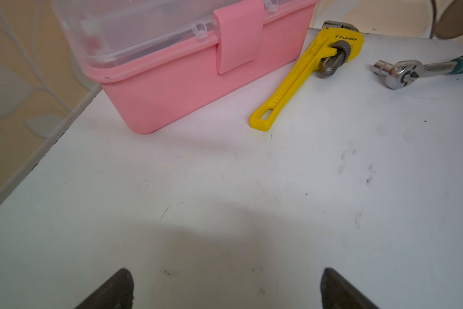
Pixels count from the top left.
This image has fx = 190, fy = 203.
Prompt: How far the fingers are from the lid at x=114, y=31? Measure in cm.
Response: approximately 17.4 cm

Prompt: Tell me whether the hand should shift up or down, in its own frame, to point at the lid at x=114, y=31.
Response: up

